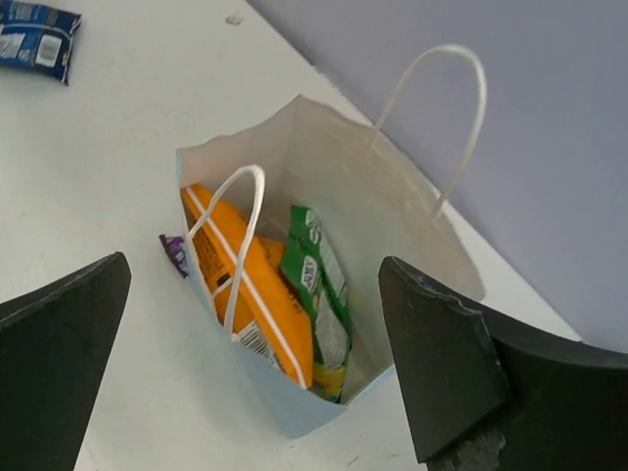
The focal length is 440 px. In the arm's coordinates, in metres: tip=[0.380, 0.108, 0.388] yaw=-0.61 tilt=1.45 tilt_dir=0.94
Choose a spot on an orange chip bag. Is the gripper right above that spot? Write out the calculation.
Orange chip bag: at (267, 308)
Spot straight below the gripper: (219, 417)
Gap right in the picture ≈ 0.023 m
Gap up in the picture ≈ 0.042 m
Picture right, in the arm's axes = (cos(yaw), sin(yaw)) = (cos(-0.61), sin(-0.61)) = (0.820, -0.573)
Picture up, in the arm's axes = (-sin(yaw), cos(yaw)) = (0.573, 0.820)
Move = gap right * picture right + gap up * picture up = 0.023 * (0.820, -0.573) + 0.042 * (0.573, 0.820) = (0.043, 0.021) m
Goal = tip + move = (0.380, 0.108) + (0.043, 0.021) = (0.423, 0.129) m
Length of the move = sqrt(0.043^2 + 0.021^2) = 0.048 m
Lined up (within 0.02 m)? 0.048 >= 0.02, so no
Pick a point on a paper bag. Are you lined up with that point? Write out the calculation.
Paper bag: at (324, 162)
Spot straight below the gripper: (219, 417)
Gap right in the picture ≈ 0.071 m
Gap up in the picture ≈ 0.176 m
Picture right, in the arm's axes = (cos(yaw), sin(yaw)) = (cos(-0.61), sin(-0.61)) = (0.820, -0.573)
Picture up, in the arm's axes = (-sin(yaw), cos(yaw)) = (0.573, 0.820)
Move = gap right * picture right + gap up * picture up = 0.071 * (0.820, -0.573) + 0.176 * (0.573, 0.820) = (0.159, 0.104) m
Goal = tip + move = (0.380, 0.108) + (0.159, 0.104) = (0.539, 0.212) m
Length of the move = sqrt(0.159^2 + 0.104^2) = 0.190 m
Lined up (within 0.02 m)? 0.190 >= 0.02, so no
